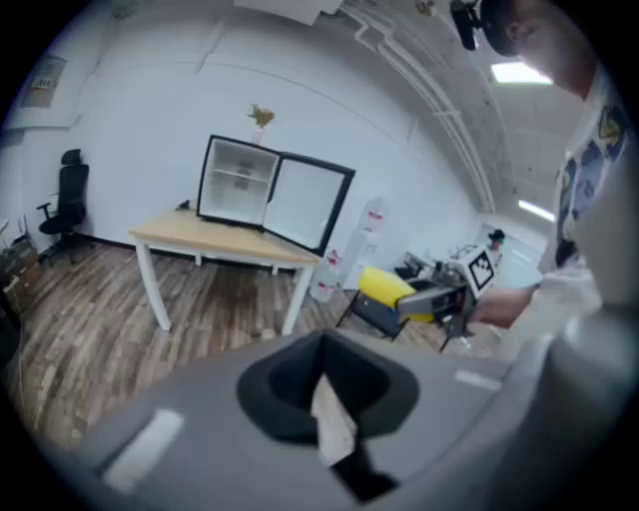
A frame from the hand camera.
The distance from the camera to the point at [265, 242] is 0.79 metres.
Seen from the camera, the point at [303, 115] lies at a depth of 1.21 metres.
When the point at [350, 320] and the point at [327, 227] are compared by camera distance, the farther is the point at [350, 320].
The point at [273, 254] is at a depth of 0.70 metres.
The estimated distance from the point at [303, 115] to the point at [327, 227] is 1.41 metres.
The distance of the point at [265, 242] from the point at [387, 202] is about 1.59 metres.
